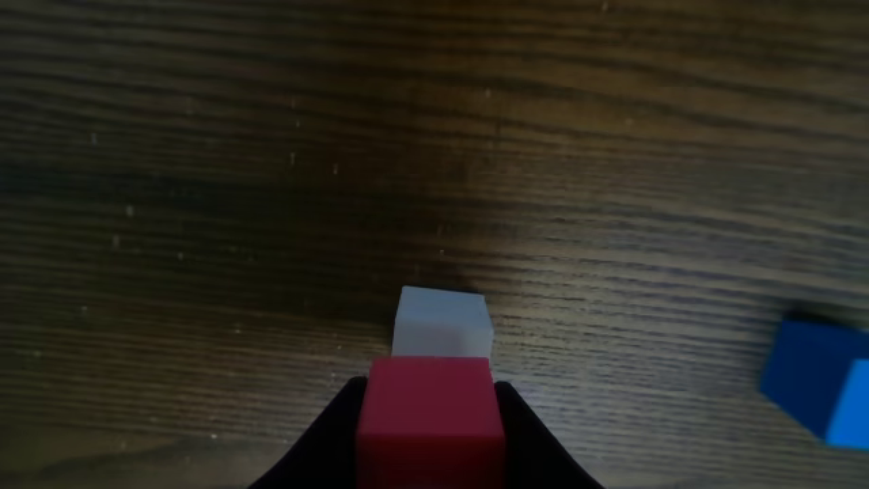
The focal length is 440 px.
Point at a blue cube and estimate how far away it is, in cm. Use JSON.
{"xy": [822, 381], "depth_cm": 12.3}
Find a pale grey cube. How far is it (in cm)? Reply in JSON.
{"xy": [444, 323], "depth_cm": 11.3}
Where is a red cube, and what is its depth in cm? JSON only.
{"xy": [428, 424], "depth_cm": 7.3}
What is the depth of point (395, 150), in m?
0.130
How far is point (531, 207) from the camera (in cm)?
13.3
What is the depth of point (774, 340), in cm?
14.0
